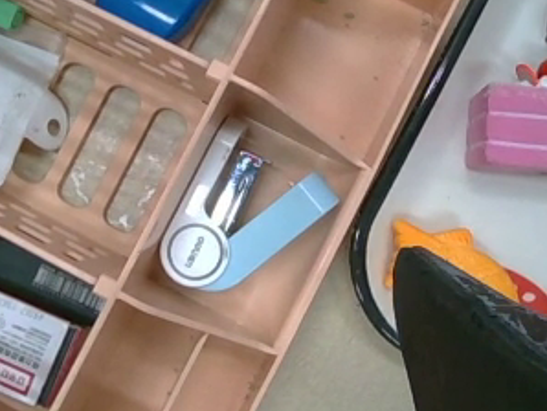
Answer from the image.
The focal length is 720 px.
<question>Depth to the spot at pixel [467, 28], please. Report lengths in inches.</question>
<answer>Approximately 12.2 inches.</answer>
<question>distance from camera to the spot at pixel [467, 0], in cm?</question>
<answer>32.6 centimeters or so.</answer>
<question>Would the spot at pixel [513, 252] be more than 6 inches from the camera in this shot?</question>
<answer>Yes.</answer>
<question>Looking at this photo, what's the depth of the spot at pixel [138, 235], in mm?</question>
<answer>It's 318 millimeters away.</answer>
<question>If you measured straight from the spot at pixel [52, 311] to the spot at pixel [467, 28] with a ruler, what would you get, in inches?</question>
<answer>About 8.5 inches.</answer>
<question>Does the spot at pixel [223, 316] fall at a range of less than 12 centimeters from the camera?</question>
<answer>No.</answer>
